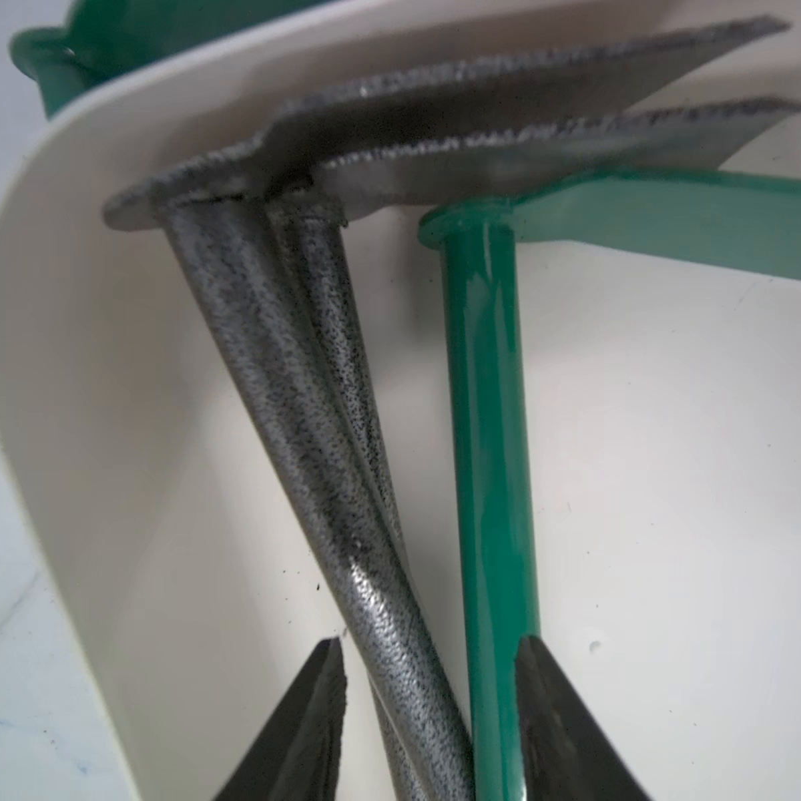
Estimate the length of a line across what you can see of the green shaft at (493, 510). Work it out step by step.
Real size ≈ 2.0 cm
Edges: (457, 513), (531, 508)
Size in the image = √((531 - 457)² + (513 - 508)²) = 74 px
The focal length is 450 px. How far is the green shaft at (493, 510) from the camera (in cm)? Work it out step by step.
Distance = focal length × real size / size in the image = 450 × 2.0 / 74 = 12.2 cm
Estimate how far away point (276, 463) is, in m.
0.106
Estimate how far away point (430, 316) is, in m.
0.147
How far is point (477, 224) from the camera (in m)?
0.114
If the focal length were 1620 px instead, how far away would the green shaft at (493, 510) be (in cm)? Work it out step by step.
Distance = focal length × real size / size in the image = 1620 × 2.0 / 74 = 43.8 cm
